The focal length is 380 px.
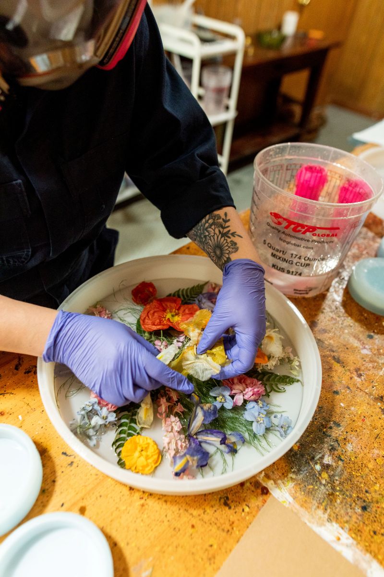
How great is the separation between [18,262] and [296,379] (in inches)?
22.6

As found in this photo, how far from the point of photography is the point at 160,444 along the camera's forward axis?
62 centimetres

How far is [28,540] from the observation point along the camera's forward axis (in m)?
0.49

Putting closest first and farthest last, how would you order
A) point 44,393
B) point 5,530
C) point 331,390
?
point 5,530
point 44,393
point 331,390

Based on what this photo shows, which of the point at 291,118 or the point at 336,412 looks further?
the point at 291,118

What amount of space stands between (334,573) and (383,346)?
466 millimetres

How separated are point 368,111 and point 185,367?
447 cm

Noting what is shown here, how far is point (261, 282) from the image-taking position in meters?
0.79

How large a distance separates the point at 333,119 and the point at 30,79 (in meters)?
4.25

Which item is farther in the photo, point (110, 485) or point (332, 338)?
point (332, 338)

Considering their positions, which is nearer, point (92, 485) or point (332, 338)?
point (92, 485)

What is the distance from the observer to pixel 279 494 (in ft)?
1.94

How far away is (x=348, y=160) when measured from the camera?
97cm

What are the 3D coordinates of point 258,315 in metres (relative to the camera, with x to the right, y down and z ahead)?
(0.13, 0.05, 0.75)

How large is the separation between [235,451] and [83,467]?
0.79 ft

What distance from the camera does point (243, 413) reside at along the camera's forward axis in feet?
2.19

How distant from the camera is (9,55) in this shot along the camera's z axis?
479mm

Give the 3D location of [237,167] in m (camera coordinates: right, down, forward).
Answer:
(0.37, -0.98, 3.11)

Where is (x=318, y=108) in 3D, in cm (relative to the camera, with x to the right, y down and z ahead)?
(135, -191, 409)

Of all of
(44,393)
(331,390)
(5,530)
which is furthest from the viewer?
(331,390)

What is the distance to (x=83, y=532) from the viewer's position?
1.66ft

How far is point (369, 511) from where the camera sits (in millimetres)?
587

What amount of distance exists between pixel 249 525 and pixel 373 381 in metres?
0.39
